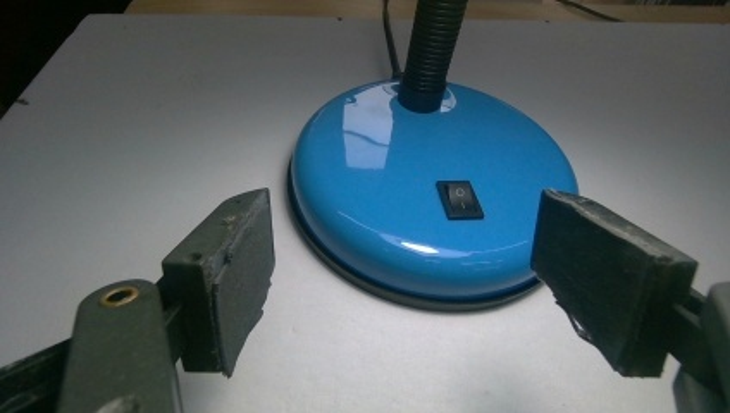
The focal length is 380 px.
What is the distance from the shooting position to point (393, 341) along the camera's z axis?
139mm

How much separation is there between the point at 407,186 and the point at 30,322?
0.15 meters

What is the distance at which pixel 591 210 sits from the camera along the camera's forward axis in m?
0.08

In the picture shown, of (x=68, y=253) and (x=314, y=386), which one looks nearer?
(x=314, y=386)

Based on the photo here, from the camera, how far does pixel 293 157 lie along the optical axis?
17.7cm

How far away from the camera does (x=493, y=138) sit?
0.612 feet

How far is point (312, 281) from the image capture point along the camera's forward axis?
154 millimetres

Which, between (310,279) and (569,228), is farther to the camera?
(310,279)

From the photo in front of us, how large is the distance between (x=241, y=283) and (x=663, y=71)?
38.0 centimetres

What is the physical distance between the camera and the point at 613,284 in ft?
0.23

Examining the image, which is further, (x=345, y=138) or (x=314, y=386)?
(x=345, y=138)

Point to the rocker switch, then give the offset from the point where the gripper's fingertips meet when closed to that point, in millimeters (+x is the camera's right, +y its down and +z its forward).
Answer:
(460, 197), offset (30, -6, 45)

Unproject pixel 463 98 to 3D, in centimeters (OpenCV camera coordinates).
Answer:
(5.5, -6.1, 20.9)

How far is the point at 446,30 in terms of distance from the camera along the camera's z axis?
0.17 m

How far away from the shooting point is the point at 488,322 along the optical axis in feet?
0.48

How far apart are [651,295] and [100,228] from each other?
0.634ft

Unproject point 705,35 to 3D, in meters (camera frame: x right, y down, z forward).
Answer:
(0.332, -0.168, 0.364)

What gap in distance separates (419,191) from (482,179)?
31mm
